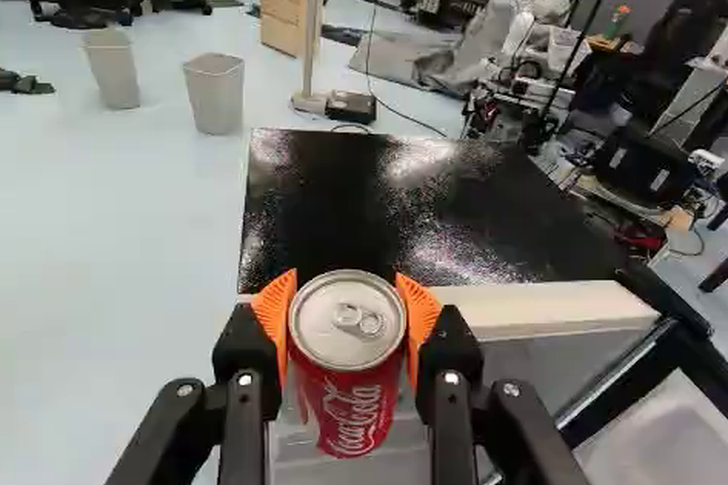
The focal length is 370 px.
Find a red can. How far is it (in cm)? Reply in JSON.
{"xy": [345, 313], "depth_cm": 17.5}
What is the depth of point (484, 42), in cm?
286.1
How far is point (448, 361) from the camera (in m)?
0.137
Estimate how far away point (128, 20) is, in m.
3.605
